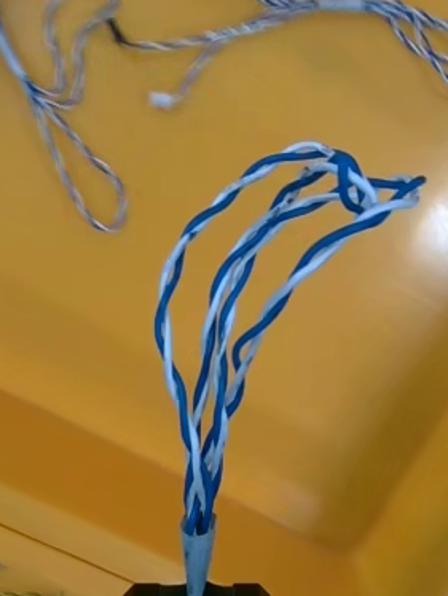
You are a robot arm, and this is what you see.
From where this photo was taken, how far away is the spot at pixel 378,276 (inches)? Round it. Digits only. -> 12
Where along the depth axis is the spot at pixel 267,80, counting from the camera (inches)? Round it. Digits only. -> 11
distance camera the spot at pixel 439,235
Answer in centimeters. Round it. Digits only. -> 30
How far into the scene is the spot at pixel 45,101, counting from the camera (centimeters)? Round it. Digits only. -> 26
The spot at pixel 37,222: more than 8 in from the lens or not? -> Yes.
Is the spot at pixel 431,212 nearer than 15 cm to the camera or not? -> No.
